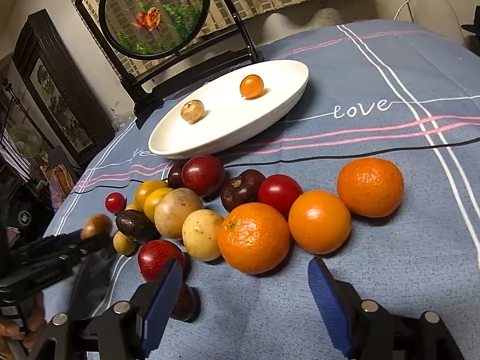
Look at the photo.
Should the tangerine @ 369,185 be moved right or left so that it lands in the horizontal middle of the photo? -> left
Compared to the tangerine, is the white oval dish @ 233,119 more to the left or to the right in this photo? -> left
In terms of distance from the camera, is the white oval dish @ 233,119 closer or farther than the pale yellow fruit @ 202,225? -> farther
In the photo, is the pale yellow fruit @ 202,225 further right or further left than the tangerine? -> left
If the tangerine stays put, which way does the smooth orange fruit @ 254,240 go to reach it, right or left? -> right
